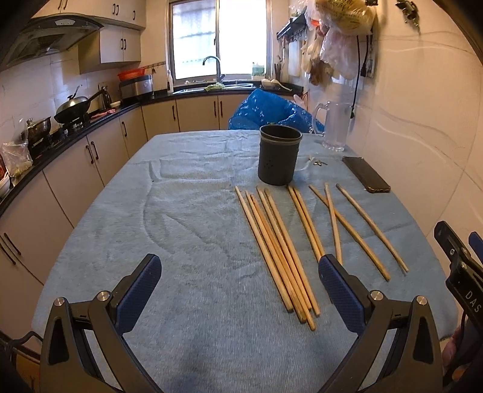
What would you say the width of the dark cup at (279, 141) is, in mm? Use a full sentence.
The real-world width of the dark cup at (279, 141) is close to 71 mm.
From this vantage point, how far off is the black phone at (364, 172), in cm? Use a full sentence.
Looking through the camera, the black phone at (364, 172) is about 39.5 cm away.
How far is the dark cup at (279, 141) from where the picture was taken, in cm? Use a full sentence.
Looking through the camera, the dark cup at (279, 141) is about 30.0 cm away.
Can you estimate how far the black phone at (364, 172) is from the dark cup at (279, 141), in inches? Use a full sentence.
Measured in 3D, the distance from the dark cup at (279, 141) to the black phone at (364, 172) is 10.6 in.
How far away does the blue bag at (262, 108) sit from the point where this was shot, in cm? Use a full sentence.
From the viewpoint of this photo, the blue bag at (262, 108) is 82.2 cm away.
